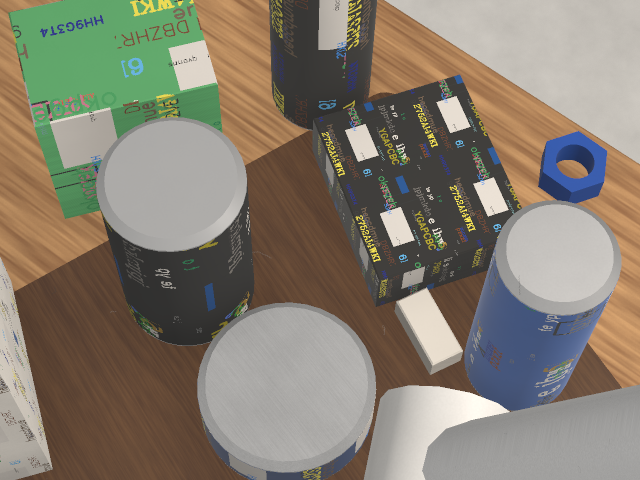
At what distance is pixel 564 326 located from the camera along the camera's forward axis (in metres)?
0.607

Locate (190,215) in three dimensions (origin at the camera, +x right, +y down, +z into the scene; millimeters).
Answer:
(-56, -11, 621)

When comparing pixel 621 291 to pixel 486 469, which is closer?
pixel 486 469

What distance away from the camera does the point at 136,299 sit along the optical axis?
687mm

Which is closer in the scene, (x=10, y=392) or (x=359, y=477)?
(x=10, y=392)

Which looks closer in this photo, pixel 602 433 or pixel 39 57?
pixel 602 433

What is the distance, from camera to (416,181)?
728 millimetres

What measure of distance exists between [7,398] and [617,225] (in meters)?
0.335

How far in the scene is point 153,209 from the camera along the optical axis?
0.622 m

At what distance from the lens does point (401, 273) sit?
70.7cm

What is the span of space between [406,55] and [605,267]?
0.792 ft

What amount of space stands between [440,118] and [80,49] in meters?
0.187

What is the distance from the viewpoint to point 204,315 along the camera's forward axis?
0.689 metres

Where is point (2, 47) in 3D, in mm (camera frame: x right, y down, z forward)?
(-176, -107, 800)

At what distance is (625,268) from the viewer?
0.748 m

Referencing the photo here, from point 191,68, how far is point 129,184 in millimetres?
81

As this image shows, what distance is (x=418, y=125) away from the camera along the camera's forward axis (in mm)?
741
